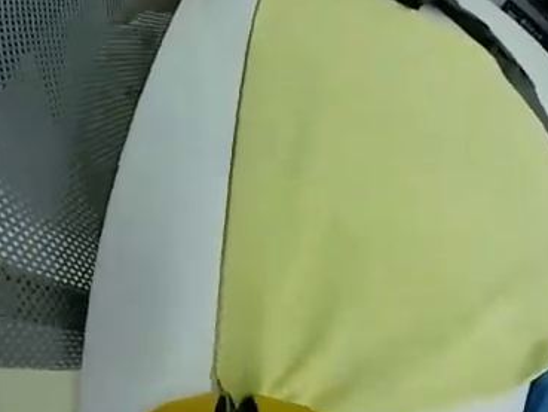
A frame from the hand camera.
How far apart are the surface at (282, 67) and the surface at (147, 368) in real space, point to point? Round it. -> Approx. 18 cm
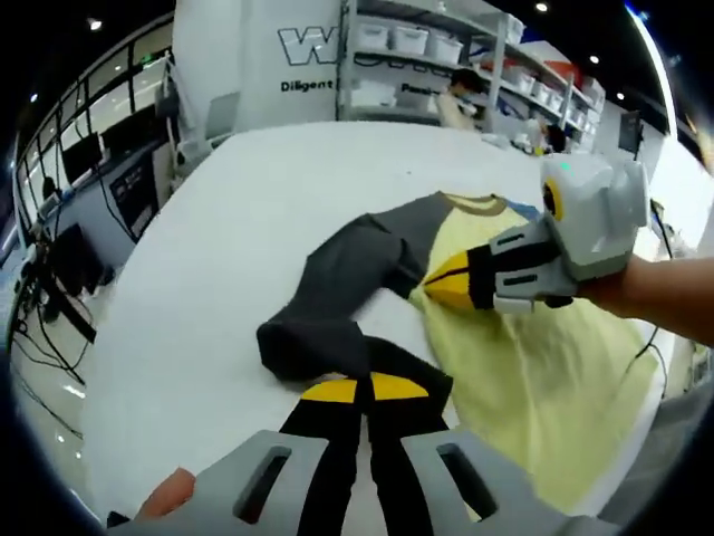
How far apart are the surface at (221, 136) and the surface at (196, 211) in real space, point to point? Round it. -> Approx. 164 cm
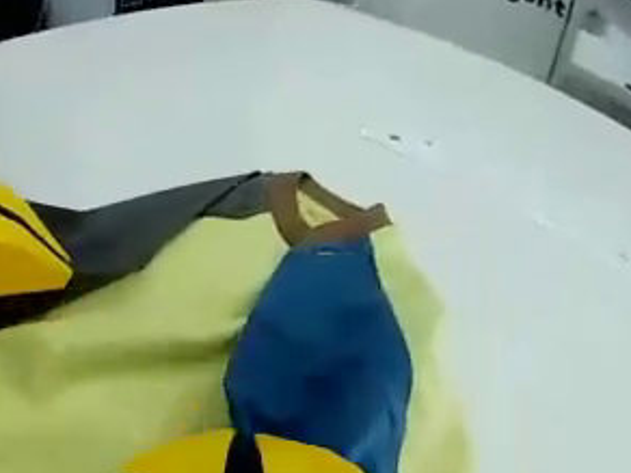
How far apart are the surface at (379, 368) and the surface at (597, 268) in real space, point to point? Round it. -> Approx. 25 cm
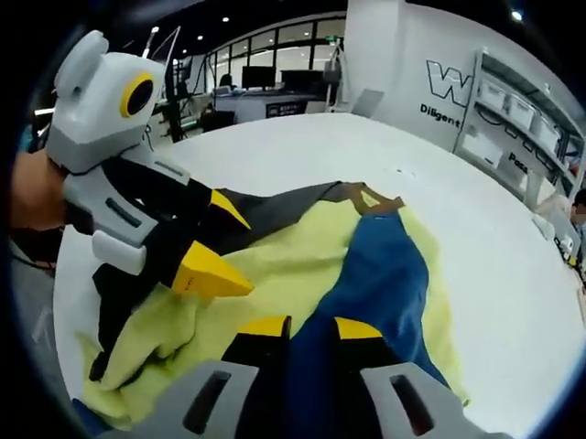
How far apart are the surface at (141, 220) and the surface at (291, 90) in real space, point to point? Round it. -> Approx. 274 cm
